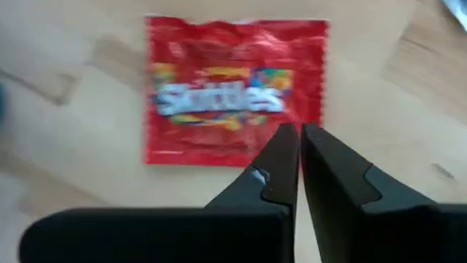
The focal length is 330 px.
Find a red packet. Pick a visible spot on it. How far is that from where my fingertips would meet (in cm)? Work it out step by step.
Where the fingertips would meet: pixel (306, 140), depth ≈ 10.9 cm
Red packet: pixel (237, 82), depth ≈ 15.7 cm
Forward = object depth - fingertip depth = 15.7 - 10.9 = 4.8 cm
Right of the fingertips ≈ -2.8 cm
Down from the fingertips ≈ -1.9 cm
Total distance = sqrt(forward^2 + right^2 + down^2) = sqrt(4.8^2 + (-2.8)^2 + (-1.9)^2) = 5.9 cm
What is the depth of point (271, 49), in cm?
15.6
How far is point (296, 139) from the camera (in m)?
0.091
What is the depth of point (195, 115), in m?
0.159
